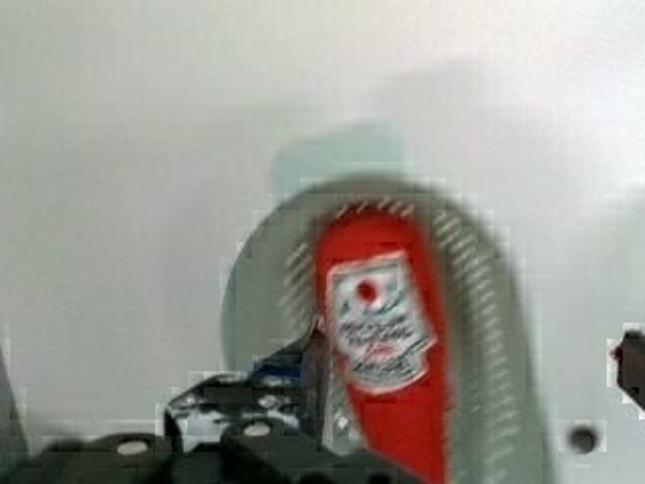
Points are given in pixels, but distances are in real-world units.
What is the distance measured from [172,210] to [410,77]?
0.542 ft

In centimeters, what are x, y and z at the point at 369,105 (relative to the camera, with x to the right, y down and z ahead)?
(2.9, -8.3, 37.9)

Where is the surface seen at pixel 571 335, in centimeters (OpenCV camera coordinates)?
(15.5, 5.9, 38.3)

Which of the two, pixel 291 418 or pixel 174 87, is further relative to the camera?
pixel 174 87

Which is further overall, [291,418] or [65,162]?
[65,162]

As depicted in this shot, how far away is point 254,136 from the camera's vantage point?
0.379 meters

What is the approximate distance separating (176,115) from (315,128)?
8.3 cm

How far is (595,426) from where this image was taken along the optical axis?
384 mm

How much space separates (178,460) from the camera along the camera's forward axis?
98mm

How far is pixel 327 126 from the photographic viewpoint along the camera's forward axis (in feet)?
1.244

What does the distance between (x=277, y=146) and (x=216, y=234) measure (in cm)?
6.5

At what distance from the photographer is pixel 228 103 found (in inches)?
14.82

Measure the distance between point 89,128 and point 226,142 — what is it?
0.258ft

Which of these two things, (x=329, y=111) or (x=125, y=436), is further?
(x=329, y=111)

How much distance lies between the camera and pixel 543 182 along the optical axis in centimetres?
37.8

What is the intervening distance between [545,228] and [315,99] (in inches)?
6.40

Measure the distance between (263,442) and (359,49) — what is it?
1.037 feet

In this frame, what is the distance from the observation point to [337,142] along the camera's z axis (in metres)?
0.380

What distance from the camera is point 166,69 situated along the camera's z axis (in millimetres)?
375

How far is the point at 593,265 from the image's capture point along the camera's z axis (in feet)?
1.252

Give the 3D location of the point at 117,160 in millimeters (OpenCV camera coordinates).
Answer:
(-120, -48, 373)
